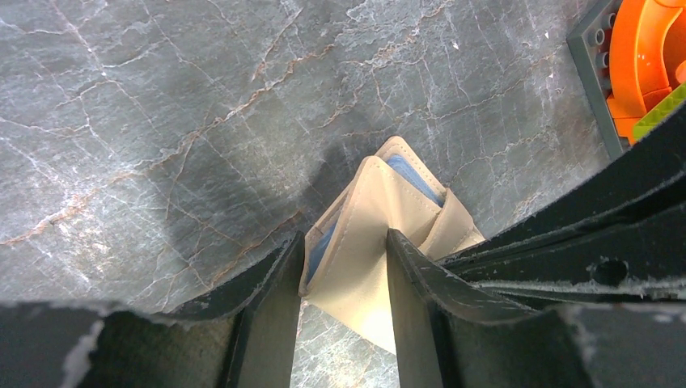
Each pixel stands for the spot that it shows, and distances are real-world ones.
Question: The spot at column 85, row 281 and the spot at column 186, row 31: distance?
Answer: Estimated: 0.094 m.

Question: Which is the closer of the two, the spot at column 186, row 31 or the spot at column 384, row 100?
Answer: The spot at column 186, row 31 is the nearer one.

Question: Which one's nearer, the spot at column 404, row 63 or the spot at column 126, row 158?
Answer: The spot at column 126, row 158 is nearer.

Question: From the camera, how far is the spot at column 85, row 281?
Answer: The depth is 0.120 m.

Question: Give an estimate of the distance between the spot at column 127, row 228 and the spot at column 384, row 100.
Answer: It comes to 0.117 m.

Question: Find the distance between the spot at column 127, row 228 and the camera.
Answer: It's about 0.123 m away.

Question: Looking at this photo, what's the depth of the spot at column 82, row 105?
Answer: Maybe 0.112 m.

